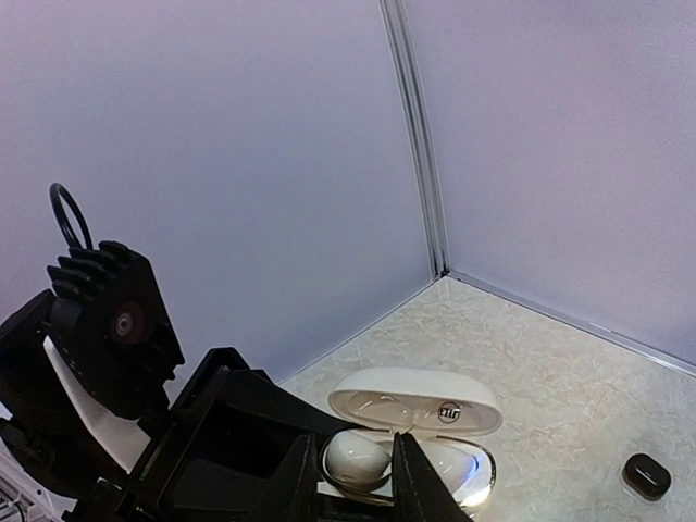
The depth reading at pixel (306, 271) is 0.648 meters.
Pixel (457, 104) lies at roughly 0.602 meters from the camera.
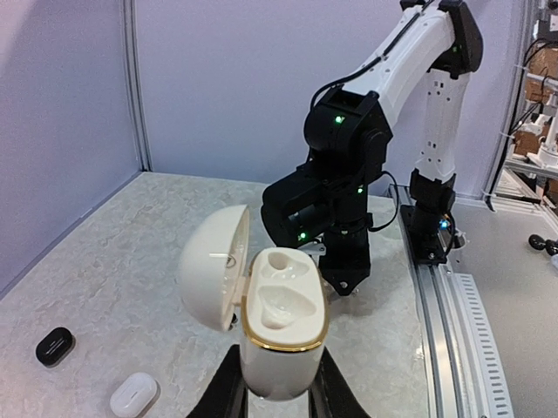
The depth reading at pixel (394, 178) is 0.748 meters.
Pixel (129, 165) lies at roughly 0.817 meters from the camera.
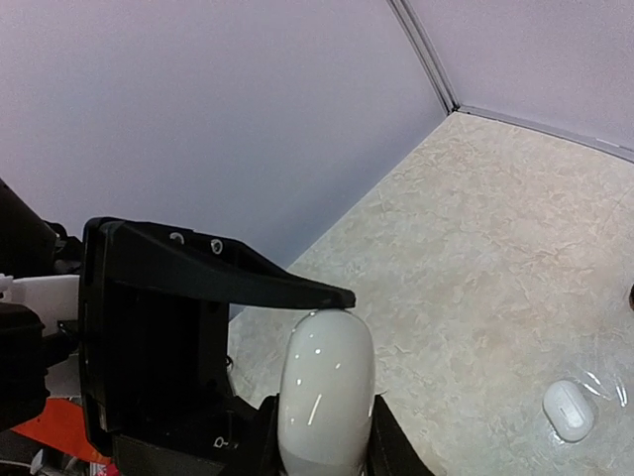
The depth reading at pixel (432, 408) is 0.342 meters.
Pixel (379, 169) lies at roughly 0.732 meters from the camera.
